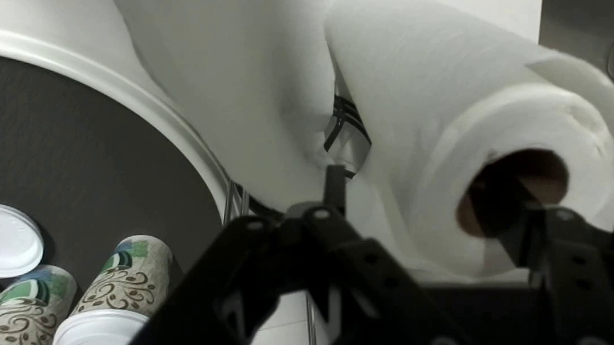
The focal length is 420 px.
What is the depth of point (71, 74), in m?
0.36
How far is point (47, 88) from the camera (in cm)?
36.7
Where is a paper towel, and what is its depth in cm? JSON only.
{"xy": [471, 96], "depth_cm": 14.0}
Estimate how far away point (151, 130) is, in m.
0.40
